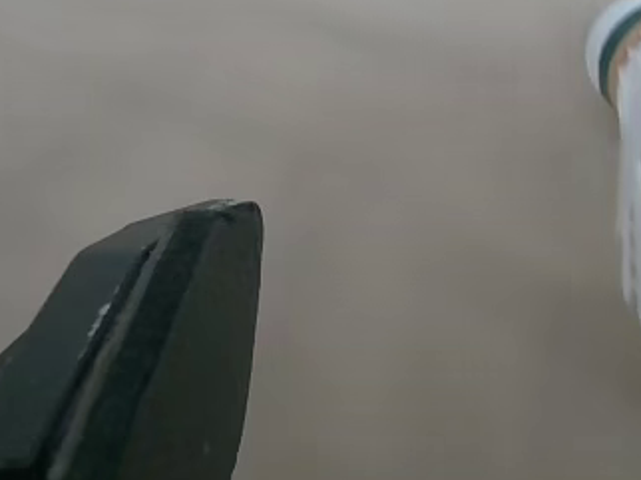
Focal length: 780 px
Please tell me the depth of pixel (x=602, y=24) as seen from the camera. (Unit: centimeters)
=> 16.4 centimeters
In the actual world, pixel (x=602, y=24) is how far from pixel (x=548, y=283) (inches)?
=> 2.6 inches
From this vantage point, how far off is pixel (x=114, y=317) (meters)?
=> 0.071 meters
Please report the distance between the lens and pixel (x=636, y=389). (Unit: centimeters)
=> 11.4 centimeters
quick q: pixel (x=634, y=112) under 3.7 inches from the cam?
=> no
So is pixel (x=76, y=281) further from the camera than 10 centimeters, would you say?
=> no
